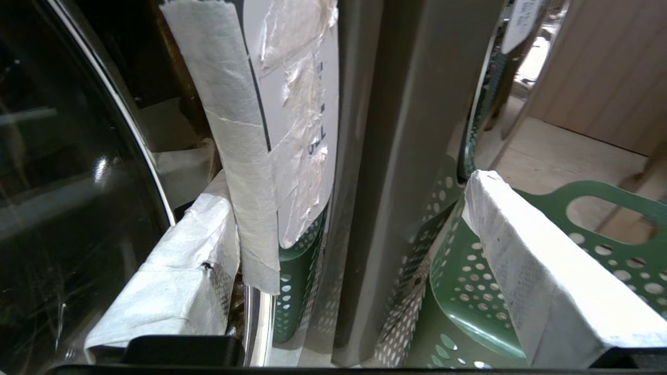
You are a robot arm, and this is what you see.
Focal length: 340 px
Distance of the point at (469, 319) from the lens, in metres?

Estimated at 0.596 metres.

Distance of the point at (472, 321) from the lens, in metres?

Estimated at 0.595 metres.

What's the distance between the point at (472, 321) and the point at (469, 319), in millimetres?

Somewhere around 5 millimetres.

